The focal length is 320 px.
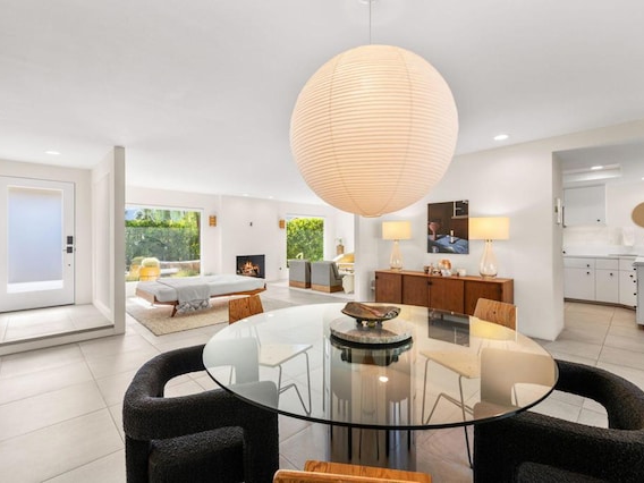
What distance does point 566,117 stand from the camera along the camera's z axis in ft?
10.1

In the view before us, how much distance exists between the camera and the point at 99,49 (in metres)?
2.06

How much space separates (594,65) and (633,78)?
0.50 metres

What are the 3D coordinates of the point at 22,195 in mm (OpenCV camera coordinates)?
(-4673, -718, 5157)

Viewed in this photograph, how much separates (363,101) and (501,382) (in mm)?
1262

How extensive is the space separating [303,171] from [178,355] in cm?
112

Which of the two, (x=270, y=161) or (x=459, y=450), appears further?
(x=270, y=161)

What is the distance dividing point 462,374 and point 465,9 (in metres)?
1.84

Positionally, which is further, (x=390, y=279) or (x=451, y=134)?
(x=390, y=279)

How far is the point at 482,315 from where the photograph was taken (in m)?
2.44

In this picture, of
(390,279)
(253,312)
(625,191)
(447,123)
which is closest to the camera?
(447,123)

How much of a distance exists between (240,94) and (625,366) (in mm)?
4400

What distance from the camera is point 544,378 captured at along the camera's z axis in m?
1.31

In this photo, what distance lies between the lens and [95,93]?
8.83 feet

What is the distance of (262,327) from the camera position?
226 centimetres

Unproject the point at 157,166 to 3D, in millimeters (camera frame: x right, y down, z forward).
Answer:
(-2686, -1234, 5316)

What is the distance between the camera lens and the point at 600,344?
11.9ft

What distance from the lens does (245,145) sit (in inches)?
165

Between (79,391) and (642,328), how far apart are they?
651cm

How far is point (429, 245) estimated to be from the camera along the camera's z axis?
4.74 metres

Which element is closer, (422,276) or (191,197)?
(422,276)

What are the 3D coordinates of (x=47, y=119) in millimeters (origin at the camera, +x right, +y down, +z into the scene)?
(-2740, -1219, 3290)

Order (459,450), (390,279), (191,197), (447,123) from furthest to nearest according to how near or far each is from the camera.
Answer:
(191,197)
(390,279)
(459,450)
(447,123)
